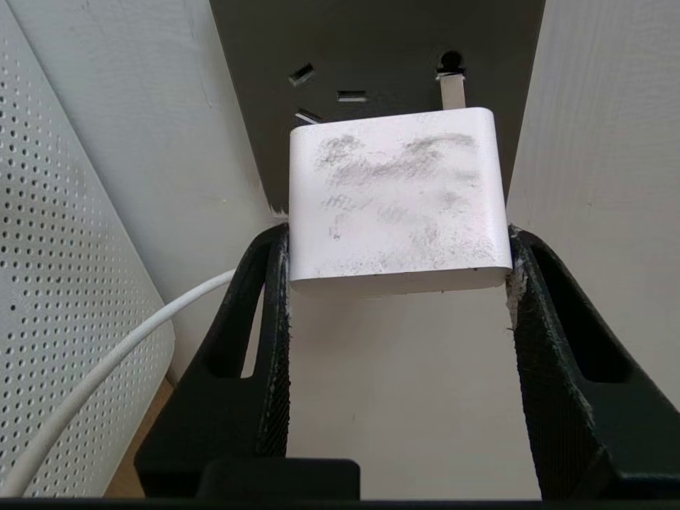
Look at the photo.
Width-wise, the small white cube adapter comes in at 5.7 cm.
